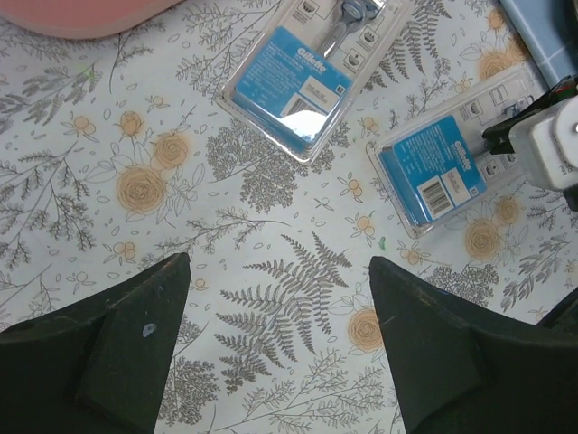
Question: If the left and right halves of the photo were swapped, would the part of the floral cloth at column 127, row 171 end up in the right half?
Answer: yes

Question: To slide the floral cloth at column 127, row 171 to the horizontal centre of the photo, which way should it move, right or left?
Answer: right

